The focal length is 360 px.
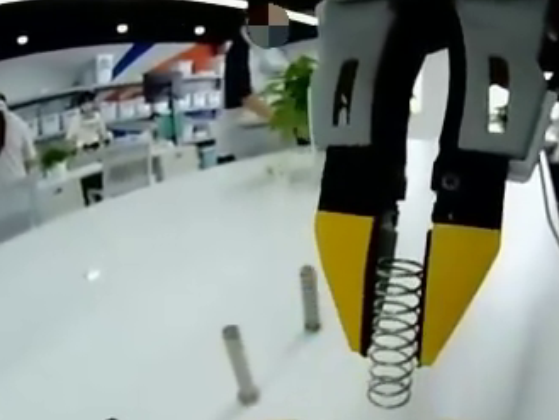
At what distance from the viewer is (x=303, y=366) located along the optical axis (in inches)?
10.02

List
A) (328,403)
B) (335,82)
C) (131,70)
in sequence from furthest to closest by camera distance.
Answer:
(131,70) → (328,403) → (335,82)

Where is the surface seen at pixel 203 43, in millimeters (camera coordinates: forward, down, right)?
(5415, -2708, -1390)

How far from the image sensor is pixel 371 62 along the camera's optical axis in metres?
0.114

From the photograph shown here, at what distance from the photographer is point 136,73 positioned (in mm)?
4862

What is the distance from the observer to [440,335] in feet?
0.306

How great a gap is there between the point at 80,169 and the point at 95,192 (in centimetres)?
31.0

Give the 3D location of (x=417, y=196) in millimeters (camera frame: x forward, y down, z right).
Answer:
(694, -31, 276)

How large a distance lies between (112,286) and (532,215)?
2.270 feet

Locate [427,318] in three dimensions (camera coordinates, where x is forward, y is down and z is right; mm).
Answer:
(95, 32, 42)

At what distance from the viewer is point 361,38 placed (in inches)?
4.61

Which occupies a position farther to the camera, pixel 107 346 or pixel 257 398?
pixel 107 346

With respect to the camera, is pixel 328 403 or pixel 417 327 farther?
pixel 328 403

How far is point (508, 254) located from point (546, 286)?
0.092 m

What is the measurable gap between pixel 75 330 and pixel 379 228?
0.376 metres

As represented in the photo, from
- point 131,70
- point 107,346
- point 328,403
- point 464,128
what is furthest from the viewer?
point 131,70

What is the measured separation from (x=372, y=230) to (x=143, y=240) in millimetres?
584

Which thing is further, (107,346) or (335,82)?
(107,346)

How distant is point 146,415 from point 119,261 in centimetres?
36.0

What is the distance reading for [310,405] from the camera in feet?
0.698

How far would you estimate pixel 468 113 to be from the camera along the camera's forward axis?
95 mm

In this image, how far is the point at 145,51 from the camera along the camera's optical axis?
4.885m

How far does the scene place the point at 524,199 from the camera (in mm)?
627
